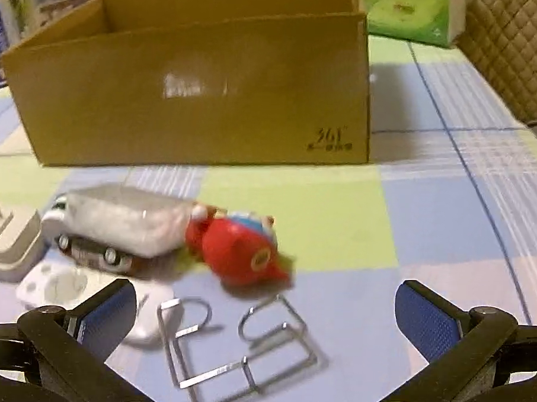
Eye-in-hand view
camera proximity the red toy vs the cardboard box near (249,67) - the red toy
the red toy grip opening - 1.7 inches
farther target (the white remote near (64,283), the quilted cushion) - the quilted cushion
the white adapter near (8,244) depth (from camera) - 11.0 inches
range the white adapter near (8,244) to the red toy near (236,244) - 6.8 inches
